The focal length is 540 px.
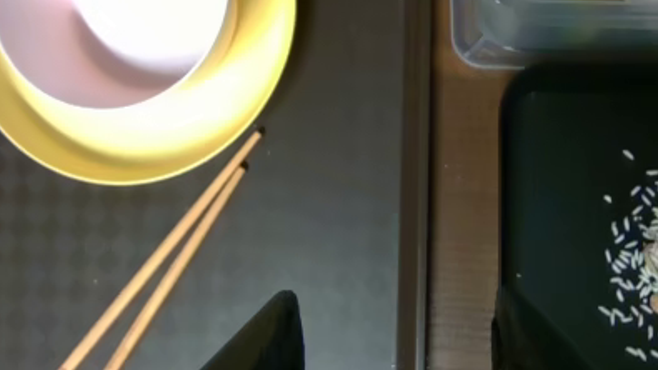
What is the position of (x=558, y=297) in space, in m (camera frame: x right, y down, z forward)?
(0.122, 0.059, 0.279)

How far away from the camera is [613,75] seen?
265 millimetres

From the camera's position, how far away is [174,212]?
0.31m

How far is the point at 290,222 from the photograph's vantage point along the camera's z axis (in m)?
0.30

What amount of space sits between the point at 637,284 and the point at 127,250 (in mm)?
277

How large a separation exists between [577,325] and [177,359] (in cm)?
21.7

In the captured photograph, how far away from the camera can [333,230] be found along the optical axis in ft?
0.98

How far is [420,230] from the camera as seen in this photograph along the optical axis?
28.8 cm

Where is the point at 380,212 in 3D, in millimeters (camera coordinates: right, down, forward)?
(29, 14, 293)

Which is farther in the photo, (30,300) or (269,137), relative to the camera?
(30,300)

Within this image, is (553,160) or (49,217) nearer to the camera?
(553,160)

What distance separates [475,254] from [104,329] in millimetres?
210

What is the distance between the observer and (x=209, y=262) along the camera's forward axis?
311mm

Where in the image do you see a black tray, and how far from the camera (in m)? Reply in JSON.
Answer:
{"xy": [558, 175], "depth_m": 0.276}

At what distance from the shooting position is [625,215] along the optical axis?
271 millimetres

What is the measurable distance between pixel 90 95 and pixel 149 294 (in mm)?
112

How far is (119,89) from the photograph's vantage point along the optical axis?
1.004 ft

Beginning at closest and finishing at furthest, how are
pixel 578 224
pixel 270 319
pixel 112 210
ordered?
pixel 270 319 < pixel 578 224 < pixel 112 210
